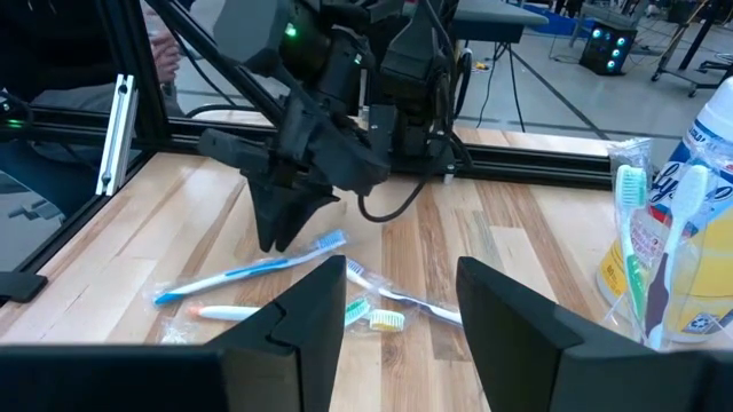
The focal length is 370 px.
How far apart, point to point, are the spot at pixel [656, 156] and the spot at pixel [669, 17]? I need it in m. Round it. 2.89
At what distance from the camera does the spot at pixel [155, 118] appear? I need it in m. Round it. 0.50
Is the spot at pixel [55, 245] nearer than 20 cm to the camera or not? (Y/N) N
